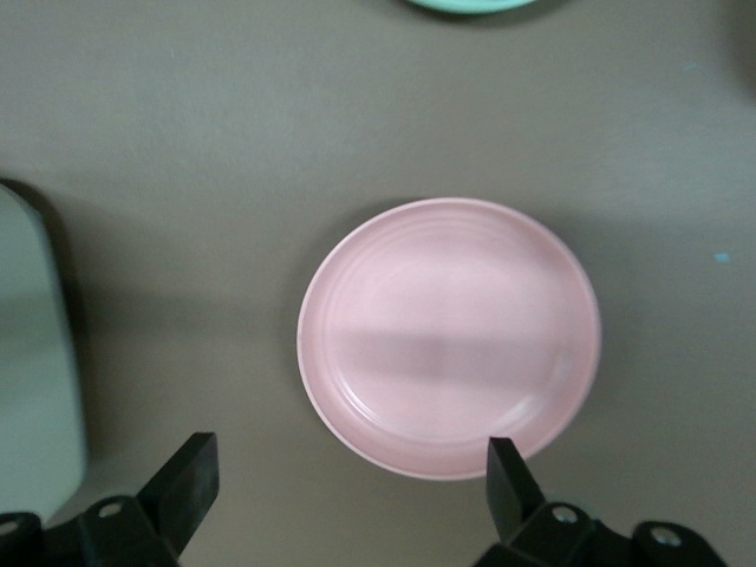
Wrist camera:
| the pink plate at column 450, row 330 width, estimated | 20 centimetres. |
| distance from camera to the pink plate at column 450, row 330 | 32 centimetres. |
